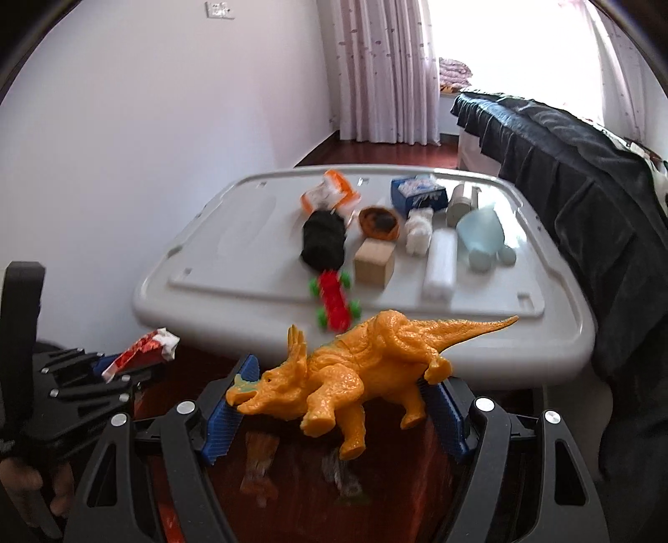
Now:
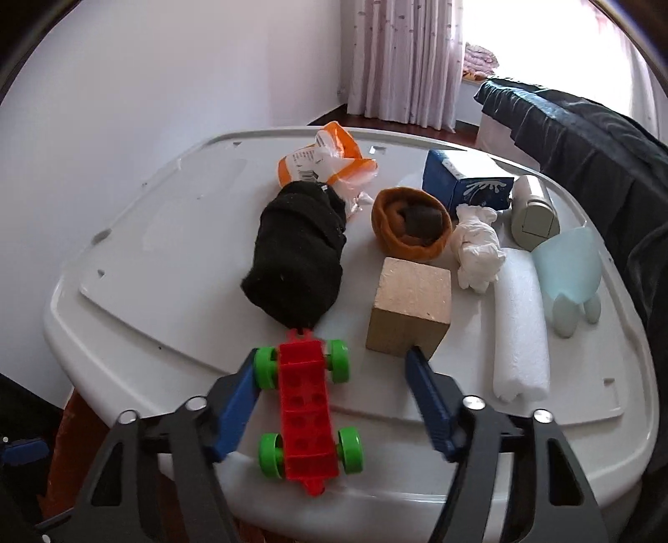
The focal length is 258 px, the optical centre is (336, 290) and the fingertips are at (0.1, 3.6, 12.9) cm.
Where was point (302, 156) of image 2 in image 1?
[316, 193]
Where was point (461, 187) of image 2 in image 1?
[410, 201]
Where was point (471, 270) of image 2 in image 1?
[411, 243]
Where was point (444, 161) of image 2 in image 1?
[399, 186]
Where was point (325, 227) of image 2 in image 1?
[335, 230]
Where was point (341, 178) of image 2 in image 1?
[341, 205]
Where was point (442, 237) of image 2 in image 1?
[394, 229]
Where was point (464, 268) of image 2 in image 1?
[408, 243]
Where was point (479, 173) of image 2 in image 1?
[421, 190]
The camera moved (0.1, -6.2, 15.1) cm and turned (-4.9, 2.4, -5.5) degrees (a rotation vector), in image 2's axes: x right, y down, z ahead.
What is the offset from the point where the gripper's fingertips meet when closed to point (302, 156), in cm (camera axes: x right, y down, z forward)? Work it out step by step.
In image 1: (316, 193)
Lens distortion: too large to triangulate
Estimated depth: about 22.0 cm
Right of the camera: about -3.3 cm
Down from the camera: about -12.7 cm
Offset = (right, down, depth) - fingertips = (-3.3, -12.7, 22.0) - (0.1, 3.6, 12.9) = (-3.4, -16.3, 9.1) cm
Between the fingers? no
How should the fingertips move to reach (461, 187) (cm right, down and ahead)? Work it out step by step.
In image 1: (410, 201)
Lens distortion: too large to triangulate
Estimated depth: about 18.2 cm
Right of the camera: about 10.3 cm
Down from the camera: about -8.4 cm
Offset = (right, down, depth) - fingertips = (10.3, -8.4, 18.2) - (0.1, 3.6, 12.9) = (10.2, -12.0, 5.3) cm
Between the fingers? no
